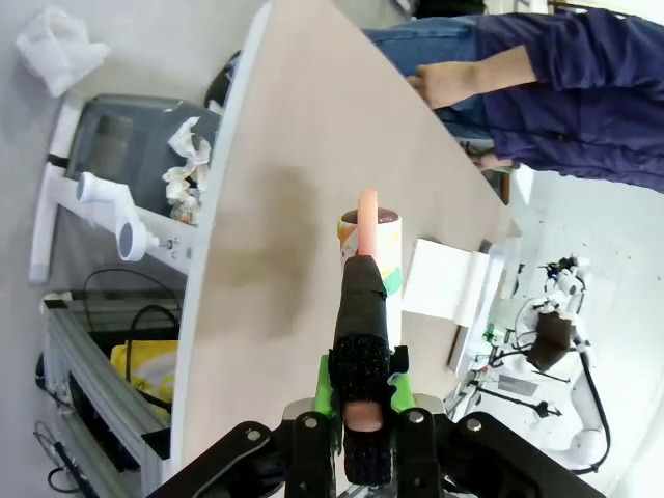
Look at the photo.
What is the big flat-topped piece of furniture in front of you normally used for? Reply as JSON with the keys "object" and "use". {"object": "table", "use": "holding things up at a convenient height for working"}
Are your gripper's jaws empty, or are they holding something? They are holding the black-bristled brush.
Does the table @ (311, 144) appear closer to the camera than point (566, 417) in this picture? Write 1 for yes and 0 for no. 1
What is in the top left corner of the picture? It is a crumpled, whitish translucent plastic bag.
